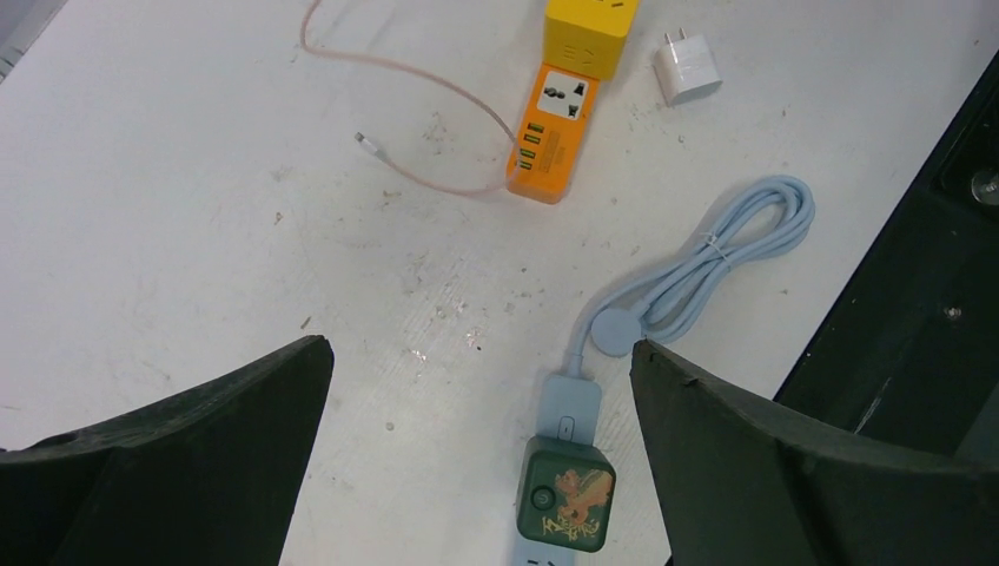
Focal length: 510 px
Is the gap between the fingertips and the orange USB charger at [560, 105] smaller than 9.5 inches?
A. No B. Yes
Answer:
A. No
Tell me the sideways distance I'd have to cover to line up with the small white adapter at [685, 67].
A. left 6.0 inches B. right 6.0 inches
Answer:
B. right 6.0 inches
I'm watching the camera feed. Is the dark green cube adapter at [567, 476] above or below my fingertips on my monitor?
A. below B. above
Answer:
A. below
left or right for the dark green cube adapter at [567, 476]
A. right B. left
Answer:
A. right
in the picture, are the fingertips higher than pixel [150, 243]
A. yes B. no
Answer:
B. no
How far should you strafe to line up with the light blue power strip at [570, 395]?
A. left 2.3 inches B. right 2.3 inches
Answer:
B. right 2.3 inches
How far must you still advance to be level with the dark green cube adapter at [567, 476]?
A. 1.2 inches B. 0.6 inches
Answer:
A. 1.2 inches
